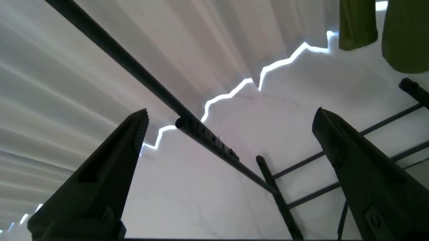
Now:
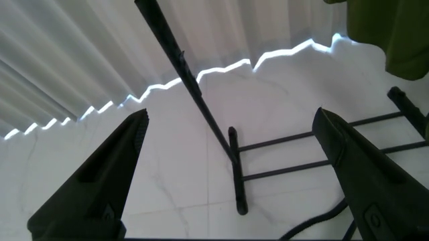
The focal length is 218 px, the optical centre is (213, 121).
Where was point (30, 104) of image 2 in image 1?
[50, 180]
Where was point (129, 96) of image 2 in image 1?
[143, 144]
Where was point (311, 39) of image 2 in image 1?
[305, 43]
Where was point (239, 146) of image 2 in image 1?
[272, 174]
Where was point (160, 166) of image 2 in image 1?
[201, 211]
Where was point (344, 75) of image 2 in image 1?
[350, 75]
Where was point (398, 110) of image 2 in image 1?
[417, 102]
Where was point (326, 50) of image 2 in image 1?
[324, 51]
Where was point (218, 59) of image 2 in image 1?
[221, 87]
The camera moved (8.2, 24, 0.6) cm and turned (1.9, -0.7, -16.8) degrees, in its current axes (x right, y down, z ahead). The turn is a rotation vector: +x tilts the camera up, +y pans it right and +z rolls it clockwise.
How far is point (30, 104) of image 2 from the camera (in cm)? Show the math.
Same point in image 1: (50, 180)
Lens distortion: small
With the camera's turn undone = (50, 180) rotated by (-1.9, 0.7, 16.8) degrees = (42, 138)
Parallax in y = 138 - 104 = 34 px
Pixels from centre = 138 - 121 = 17 px
Depth = (focal length * move down - pixels from centre * move ahead) / parallax = (218 * 24 - 17 * 0.6) / 34 = (5232 - 10.2) / 34 = 5221.8 / 34 = 153.6 cm
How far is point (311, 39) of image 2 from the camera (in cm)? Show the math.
Same point in image 1: (305, 43)
Lens distortion: small
With the camera's turn undone = (305, 43) rotated by (-1.9, 0.7, 16.8) degrees = (325, 81)
Parallax in y = 81 - 39 = 42 px
Pixels from centre = 81 - 121 = -40 px
Depth = (focal length * move down - pixels from centre * move ahead) / parallax = (218 * 24 - (-40) * 0.6) / 42 = (5232 - (-24)) / 42 = 5256 / 42 = 125.1 cm
